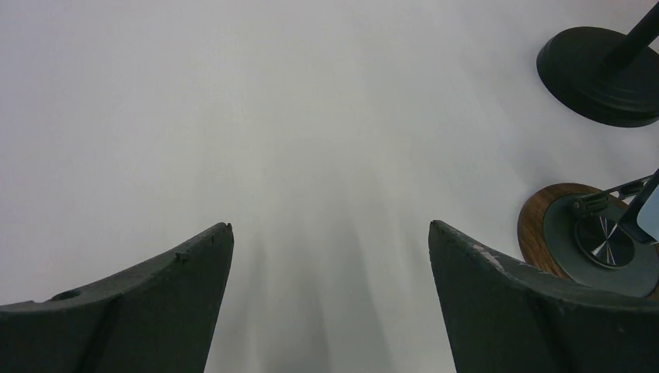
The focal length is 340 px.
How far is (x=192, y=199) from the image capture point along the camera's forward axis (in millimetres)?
220

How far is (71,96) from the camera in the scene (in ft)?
0.85

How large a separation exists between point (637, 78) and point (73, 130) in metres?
0.45

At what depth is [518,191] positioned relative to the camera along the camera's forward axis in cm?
23.6

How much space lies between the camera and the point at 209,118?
255mm

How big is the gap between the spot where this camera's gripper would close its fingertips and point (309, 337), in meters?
0.07

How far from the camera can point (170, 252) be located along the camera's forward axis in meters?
0.11

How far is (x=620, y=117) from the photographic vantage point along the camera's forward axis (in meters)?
0.27

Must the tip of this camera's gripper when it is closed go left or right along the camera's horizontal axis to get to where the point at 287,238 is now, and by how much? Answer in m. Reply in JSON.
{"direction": "left", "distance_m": 0.027}

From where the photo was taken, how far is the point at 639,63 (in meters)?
0.29

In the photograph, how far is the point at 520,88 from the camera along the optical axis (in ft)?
0.95

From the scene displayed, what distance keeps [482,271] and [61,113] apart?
303 mm

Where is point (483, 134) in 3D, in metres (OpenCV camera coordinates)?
(0.116, -0.042, 0.261)

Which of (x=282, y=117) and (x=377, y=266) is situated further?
(x=282, y=117)

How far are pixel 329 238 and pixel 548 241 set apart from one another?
13.8 cm

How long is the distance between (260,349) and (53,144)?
20.6 centimetres

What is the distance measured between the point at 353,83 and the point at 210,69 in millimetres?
120

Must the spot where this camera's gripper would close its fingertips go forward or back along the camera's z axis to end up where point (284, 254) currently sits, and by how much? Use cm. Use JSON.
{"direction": "forward", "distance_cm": 5.5}

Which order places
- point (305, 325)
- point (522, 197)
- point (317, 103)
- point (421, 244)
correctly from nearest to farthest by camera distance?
point (305, 325) → point (421, 244) → point (522, 197) → point (317, 103)

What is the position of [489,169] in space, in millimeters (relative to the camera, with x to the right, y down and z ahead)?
(113, -13, 244)

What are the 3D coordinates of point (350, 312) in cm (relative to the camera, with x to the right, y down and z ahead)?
(0.9, 7.1, 19.0)

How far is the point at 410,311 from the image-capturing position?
19.2 cm

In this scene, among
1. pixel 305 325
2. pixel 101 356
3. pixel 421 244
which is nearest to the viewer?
pixel 101 356

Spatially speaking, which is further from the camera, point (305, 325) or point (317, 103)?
point (317, 103)

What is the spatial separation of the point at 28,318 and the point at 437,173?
22.6 cm

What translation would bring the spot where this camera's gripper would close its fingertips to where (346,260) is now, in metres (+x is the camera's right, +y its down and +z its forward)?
(0.009, 0.026, 0.055)

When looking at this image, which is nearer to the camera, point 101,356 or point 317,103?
point 101,356
